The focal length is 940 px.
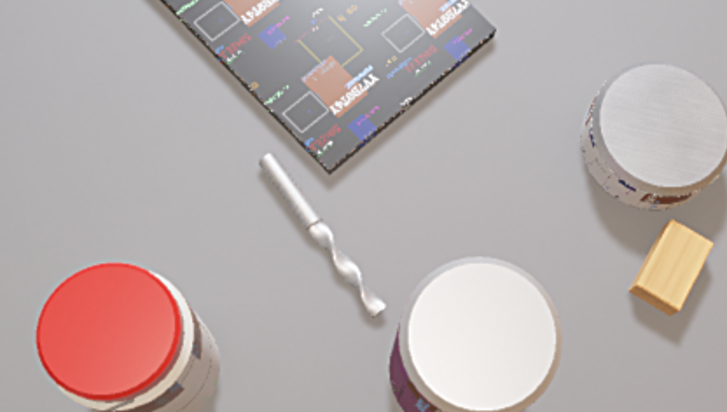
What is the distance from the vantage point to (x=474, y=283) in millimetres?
420

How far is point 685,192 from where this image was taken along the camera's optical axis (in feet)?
1.699

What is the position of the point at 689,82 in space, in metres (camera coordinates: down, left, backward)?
(-0.073, -0.192, -0.535)

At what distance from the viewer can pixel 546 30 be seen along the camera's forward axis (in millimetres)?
583

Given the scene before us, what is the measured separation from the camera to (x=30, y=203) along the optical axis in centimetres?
54.3

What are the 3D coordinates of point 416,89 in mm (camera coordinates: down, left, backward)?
(-69, -32, -557)

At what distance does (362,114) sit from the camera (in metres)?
0.551

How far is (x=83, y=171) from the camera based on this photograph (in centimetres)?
54.9

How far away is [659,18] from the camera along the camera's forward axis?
0.588 metres

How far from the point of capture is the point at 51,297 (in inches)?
15.98

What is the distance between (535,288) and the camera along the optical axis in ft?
1.376

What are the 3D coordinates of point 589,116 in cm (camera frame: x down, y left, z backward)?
(-5.3, -13.2, -53.7)

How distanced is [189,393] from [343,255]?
0.120 meters
